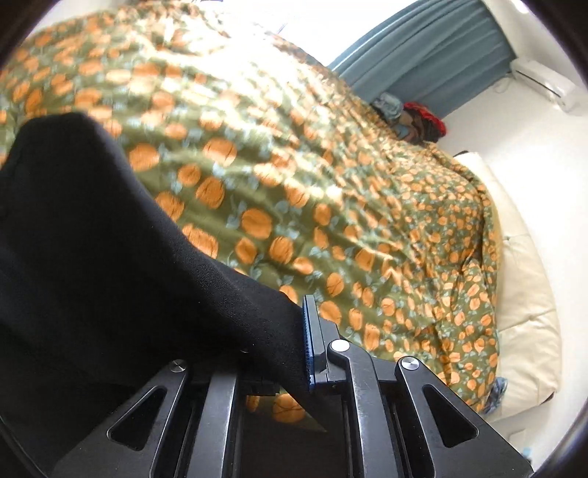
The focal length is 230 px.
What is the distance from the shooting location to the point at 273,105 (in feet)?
1.55

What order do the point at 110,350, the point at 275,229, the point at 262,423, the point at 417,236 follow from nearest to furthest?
the point at 110,350 → the point at 262,423 → the point at 275,229 → the point at 417,236

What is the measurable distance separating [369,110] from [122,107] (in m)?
1.43

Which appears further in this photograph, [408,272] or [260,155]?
[408,272]

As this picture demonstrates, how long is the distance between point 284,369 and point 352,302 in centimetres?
31.1

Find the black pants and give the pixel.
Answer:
(92, 257)

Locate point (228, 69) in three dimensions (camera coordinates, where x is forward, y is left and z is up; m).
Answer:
(0.434, 0.158, 0.444)

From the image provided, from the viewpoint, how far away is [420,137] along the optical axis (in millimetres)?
1773

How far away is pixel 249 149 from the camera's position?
336 millimetres

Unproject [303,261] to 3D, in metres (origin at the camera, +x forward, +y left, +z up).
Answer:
(0.328, -0.017, -0.025)

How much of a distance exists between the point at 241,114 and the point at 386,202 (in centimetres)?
50.9

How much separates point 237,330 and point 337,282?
0.29 metres

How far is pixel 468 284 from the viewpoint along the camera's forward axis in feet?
2.24

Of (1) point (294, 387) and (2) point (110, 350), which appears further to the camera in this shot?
(2) point (110, 350)

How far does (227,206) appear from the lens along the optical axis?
276 millimetres

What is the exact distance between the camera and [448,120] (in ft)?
5.71

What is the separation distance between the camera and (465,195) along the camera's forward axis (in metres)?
0.84

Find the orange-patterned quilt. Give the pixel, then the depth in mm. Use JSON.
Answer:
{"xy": [294, 184], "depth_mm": 363}

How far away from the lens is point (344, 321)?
33.3cm
